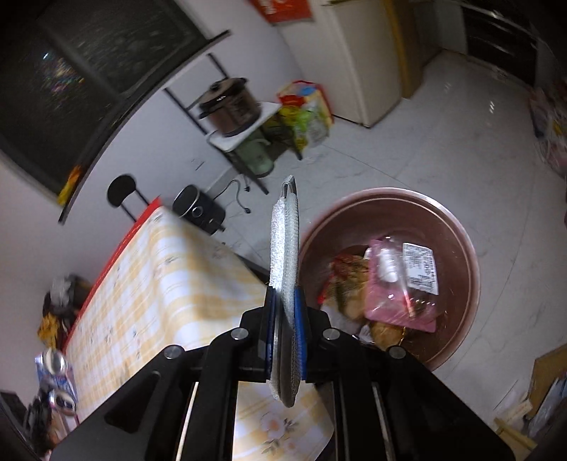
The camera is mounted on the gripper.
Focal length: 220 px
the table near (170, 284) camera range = 30.1 cm
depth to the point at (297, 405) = 23.8 cm
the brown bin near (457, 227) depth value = 21.3 cm
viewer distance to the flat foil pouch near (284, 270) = 12.3 cm
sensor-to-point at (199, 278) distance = 32.5 cm
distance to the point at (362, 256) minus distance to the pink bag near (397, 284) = 7.6 cm
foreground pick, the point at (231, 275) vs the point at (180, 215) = the point at (231, 275)
